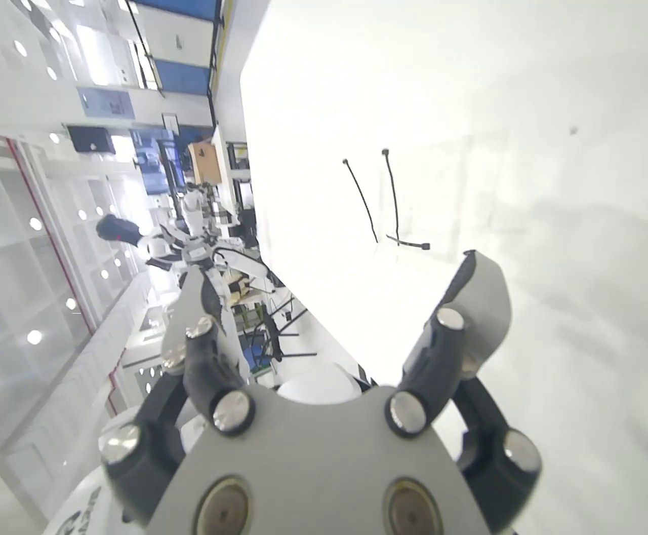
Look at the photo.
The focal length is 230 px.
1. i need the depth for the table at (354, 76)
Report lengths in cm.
Roughly 24.6 cm from the viewpoint.
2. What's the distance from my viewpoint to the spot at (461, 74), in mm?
Somewhere near 155 mm.
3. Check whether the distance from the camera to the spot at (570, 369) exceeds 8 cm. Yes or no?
yes
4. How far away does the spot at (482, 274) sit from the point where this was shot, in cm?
Approximately 9.0 cm.
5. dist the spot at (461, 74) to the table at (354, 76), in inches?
approx 5.2 in
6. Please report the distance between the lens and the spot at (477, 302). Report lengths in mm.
I'd say 83 mm.
